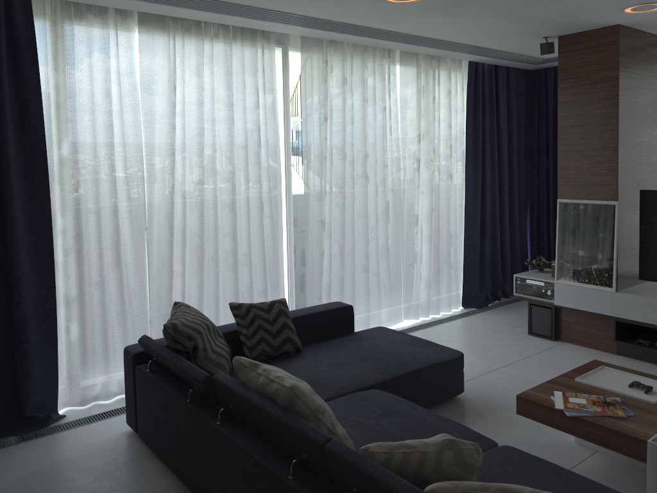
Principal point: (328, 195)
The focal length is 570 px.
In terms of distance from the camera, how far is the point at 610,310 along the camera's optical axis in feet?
14.4

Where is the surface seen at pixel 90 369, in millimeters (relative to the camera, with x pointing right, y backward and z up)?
(-1546, -3685, -1128)

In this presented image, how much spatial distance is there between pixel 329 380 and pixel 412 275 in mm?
2374

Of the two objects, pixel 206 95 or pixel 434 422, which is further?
pixel 206 95

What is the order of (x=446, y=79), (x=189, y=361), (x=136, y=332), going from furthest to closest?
1. (x=446, y=79)
2. (x=136, y=332)
3. (x=189, y=361)

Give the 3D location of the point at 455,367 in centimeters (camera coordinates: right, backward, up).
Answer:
(81, -361, -109)

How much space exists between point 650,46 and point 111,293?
14.9ft

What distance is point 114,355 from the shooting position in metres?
3.79

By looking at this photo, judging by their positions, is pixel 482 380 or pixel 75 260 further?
pixel 482 380

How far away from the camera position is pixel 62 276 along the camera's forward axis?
3583 millimetres

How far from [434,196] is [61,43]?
355 cm

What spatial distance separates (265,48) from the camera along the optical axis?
14.5 ft

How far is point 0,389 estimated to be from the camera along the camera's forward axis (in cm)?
334

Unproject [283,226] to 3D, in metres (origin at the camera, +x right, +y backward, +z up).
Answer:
(-0.37, -4.68, -0.25)

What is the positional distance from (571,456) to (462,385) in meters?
0.84

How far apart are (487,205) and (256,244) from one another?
9.15 ft

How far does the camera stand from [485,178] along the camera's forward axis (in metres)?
6.02

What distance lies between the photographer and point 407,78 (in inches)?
208

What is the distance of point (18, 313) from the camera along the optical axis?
3327 mm

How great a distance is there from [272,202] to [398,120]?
1.52 meters

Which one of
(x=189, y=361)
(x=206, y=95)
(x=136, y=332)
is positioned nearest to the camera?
(x=189, y=361)

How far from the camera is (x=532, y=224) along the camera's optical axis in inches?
258
